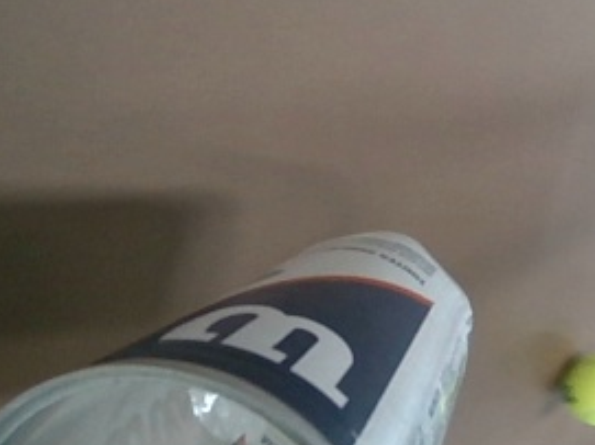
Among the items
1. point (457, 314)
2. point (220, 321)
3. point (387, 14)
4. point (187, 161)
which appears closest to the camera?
point (220, 321)

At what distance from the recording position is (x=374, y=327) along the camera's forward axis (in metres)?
0.188

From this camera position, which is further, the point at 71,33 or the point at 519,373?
the point at 519,373

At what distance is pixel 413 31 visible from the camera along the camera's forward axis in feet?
1.307

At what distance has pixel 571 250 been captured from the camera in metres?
0.672

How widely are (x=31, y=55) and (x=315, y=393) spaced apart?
6.47 inches

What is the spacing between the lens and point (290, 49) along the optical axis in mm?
346

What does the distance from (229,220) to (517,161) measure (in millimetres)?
241

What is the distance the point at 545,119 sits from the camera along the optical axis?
0.535m

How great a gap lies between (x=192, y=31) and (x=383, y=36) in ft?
0.353

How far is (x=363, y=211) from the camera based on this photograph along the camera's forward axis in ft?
1.404

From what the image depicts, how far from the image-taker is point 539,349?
70.7 cm

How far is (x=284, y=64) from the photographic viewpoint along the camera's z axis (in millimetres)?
346

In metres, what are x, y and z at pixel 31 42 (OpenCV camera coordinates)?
(-0.077, -0.053, 0.268)

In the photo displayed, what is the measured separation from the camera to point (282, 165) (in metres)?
0.370

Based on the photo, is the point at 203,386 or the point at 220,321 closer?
the point at 203,386

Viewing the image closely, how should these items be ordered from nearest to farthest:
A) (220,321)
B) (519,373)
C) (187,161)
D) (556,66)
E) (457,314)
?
(220,321) → (457,314) → (187,161) → (556,66) → (519,373)

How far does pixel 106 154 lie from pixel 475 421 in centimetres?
45.4

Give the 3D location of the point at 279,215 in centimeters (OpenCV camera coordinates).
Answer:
(-0.6, -0.3, 38.4)

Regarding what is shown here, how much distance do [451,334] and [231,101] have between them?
0.147m

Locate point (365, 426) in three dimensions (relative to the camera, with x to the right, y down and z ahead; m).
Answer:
(0.012, 0.036, 0.150)

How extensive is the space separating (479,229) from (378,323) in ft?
1.166

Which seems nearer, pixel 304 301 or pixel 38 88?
pixel 304 301
